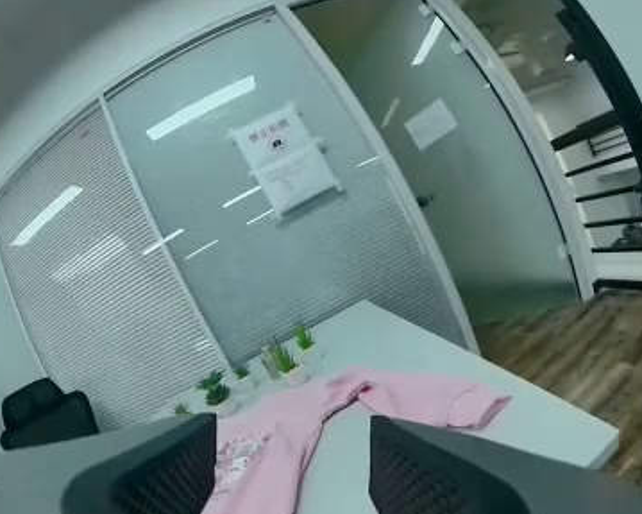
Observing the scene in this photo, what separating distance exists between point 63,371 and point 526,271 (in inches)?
112.32

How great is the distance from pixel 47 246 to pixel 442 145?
2448 millimetres

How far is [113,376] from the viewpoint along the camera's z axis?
3.554 feet

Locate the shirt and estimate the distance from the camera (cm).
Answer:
(253, 482), 31.0 cm

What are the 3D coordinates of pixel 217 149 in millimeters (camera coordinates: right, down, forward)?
(-480, -519, 1198)

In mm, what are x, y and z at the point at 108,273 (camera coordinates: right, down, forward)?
(-1053, 58, 1108)

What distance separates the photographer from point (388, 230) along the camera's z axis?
126.3 centimetres

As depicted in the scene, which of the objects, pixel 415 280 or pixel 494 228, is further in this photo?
pixel 494 228

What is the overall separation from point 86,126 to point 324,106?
1.31m

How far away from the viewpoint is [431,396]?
0.35m

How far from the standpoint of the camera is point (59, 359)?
104.8 centimetres

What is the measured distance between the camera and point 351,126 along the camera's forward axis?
1.27 m

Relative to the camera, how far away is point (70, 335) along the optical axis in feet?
3.49

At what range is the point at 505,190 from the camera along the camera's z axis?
1518mm

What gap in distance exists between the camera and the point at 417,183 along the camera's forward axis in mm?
1860

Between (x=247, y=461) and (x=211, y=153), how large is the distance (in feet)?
4.08

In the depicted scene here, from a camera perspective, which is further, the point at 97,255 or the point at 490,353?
the point at 490,353

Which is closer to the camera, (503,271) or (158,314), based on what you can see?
(158,314)
